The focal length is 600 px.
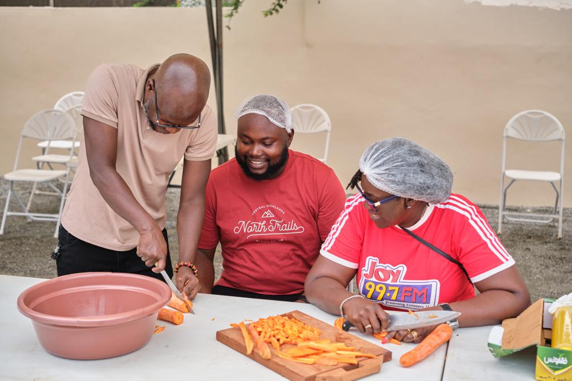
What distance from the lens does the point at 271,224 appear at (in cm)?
282

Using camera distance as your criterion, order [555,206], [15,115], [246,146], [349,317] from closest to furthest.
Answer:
[349,317] < [246,146] < [555,206] < [15,115]

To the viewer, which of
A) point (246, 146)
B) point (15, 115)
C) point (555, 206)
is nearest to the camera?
point (246, 146)

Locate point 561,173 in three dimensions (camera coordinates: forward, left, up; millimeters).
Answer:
(6086, -2817, 174)

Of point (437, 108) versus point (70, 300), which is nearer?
point (70, 300)

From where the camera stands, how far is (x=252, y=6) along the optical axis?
7.29 meters

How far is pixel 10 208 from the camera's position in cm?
700

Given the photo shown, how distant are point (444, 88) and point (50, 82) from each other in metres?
5.13

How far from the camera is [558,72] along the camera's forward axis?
265 inches

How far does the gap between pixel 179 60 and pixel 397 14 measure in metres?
5.34

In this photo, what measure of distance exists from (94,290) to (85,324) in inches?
14.5

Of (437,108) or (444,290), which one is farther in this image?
(437,108)

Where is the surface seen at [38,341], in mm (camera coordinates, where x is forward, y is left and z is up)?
(1872, 779, -473)

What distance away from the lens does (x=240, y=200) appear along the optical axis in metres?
2.87

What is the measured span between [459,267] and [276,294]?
927 millimetres

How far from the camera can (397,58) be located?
703 cm

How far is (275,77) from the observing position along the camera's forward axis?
7.38 m

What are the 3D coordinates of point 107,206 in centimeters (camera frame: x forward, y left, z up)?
(248, 74, -7)

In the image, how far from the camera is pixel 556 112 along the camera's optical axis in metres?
6.79

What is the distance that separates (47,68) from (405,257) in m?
7.02

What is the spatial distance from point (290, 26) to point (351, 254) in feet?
17.6

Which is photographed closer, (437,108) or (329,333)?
(329,333)

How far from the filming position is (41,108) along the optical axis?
8.05 m
